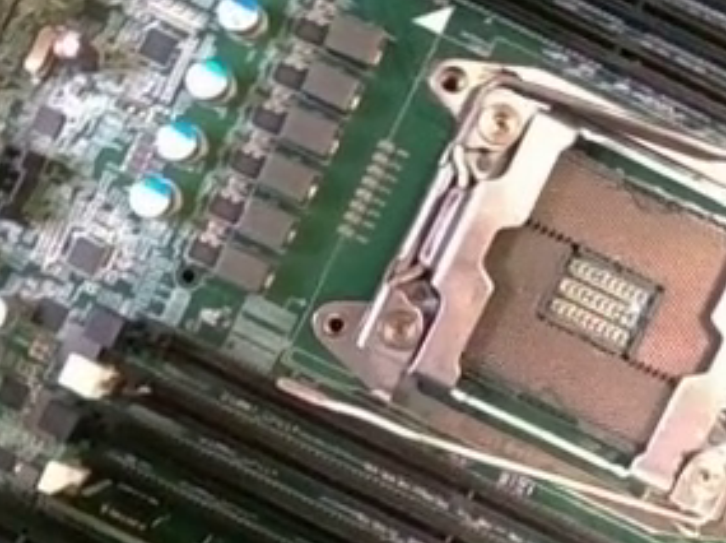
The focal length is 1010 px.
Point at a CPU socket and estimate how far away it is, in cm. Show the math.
Position in the image: (597, 304)
Edges: (524, 465), (648, 119)
Size in the image = √((648 - 524)² + (465 - 119)²) = 368 px
True size ≈ 7.5 cm
Depth = focal length × true size / size in the image = 1010 × 7.5 / 368 = 20.6 cm
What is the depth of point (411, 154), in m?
0.209
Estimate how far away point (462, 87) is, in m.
0.209
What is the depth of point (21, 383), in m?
0.212
